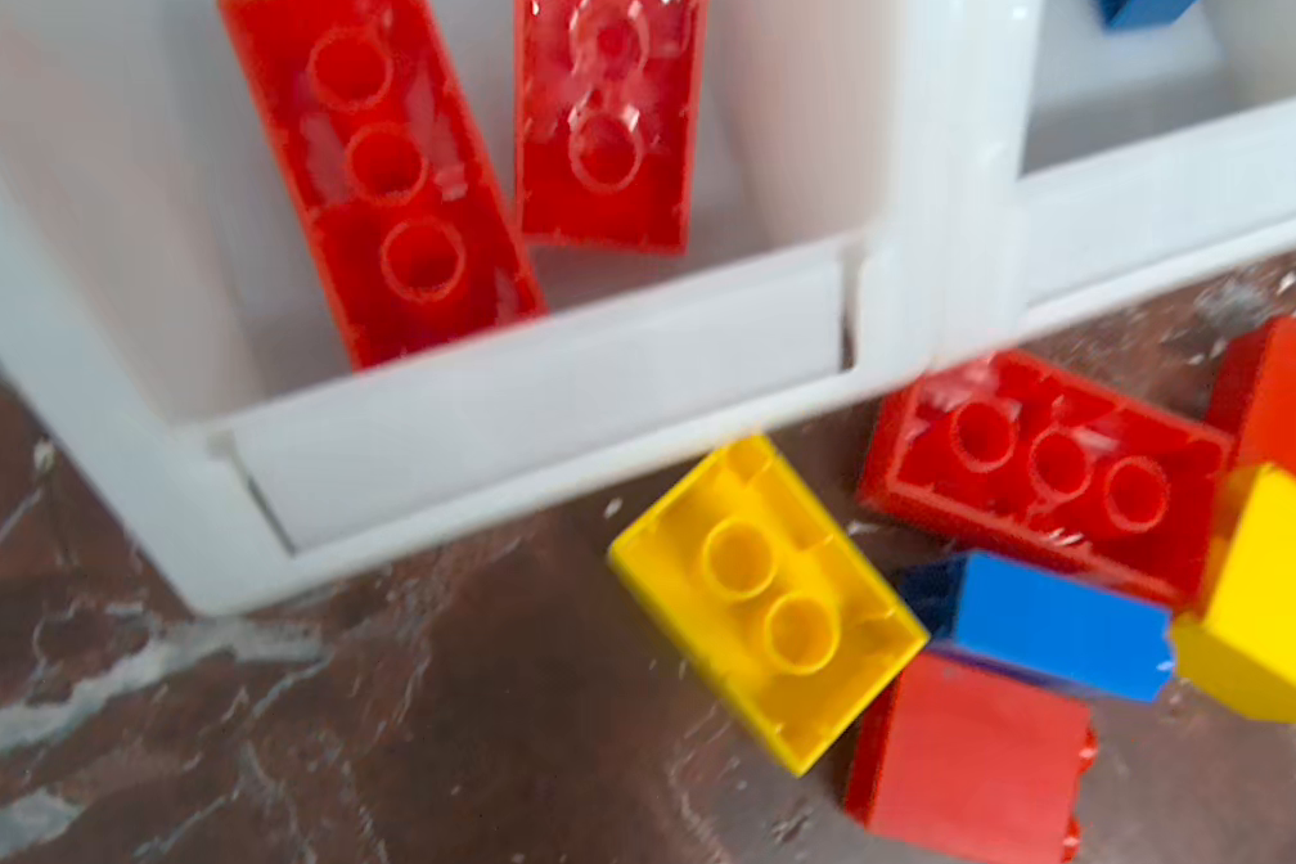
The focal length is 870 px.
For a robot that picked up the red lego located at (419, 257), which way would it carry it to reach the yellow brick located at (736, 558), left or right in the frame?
right

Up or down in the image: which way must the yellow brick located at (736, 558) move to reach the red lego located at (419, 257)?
up

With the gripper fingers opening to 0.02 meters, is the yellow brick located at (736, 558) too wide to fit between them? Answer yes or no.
yes

